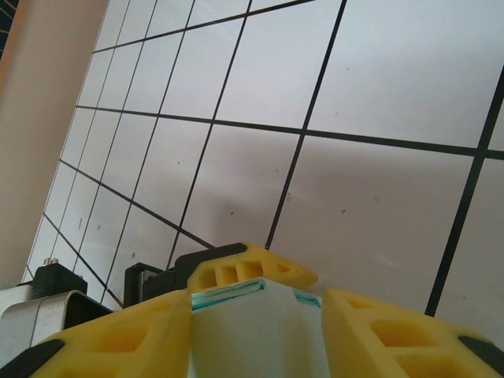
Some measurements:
Input: what sideways move puts the gripper in line with the box at <252, 331>?
Output: Left 0.2 cm.
Input: How far from the camera would you say the box at <252, 331> is?
Output: 8.0 cm.
